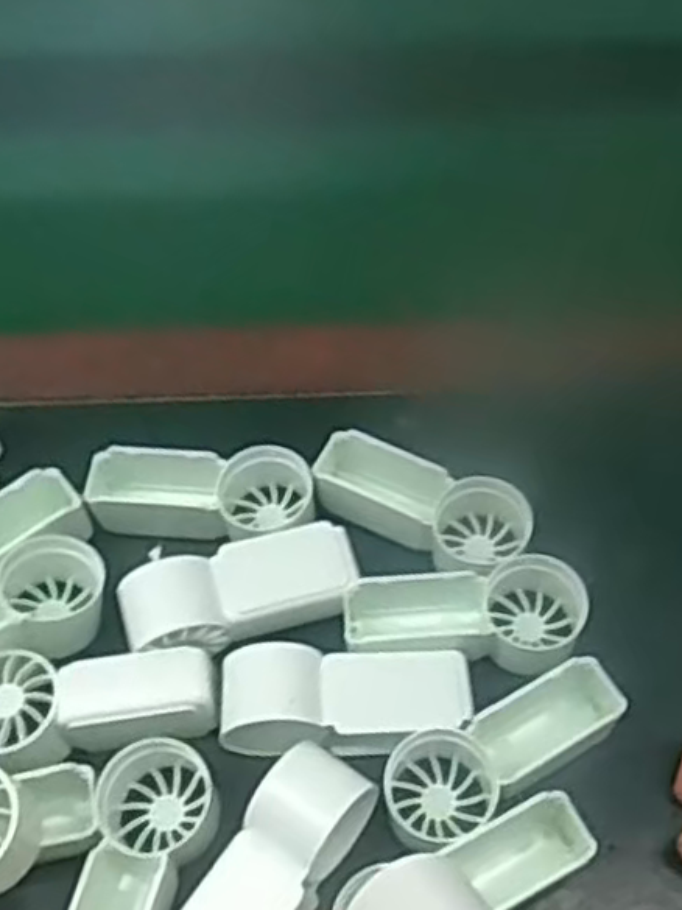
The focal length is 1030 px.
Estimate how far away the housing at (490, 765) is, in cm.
38.3
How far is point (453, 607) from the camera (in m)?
0.397
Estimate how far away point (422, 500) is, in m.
0.421
